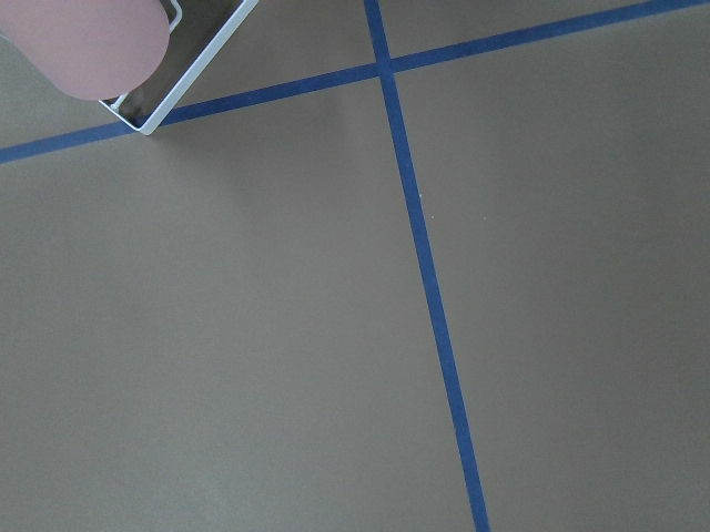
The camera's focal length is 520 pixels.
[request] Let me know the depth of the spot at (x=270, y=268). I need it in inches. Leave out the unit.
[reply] 14.2
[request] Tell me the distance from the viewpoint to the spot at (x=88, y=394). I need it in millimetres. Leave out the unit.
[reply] 366
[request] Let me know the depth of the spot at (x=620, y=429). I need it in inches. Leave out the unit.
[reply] 14.0
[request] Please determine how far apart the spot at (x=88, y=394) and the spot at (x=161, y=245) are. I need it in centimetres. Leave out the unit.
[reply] 11.9
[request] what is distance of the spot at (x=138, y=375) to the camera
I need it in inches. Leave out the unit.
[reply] 14.4
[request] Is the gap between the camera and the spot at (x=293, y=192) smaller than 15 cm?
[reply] no
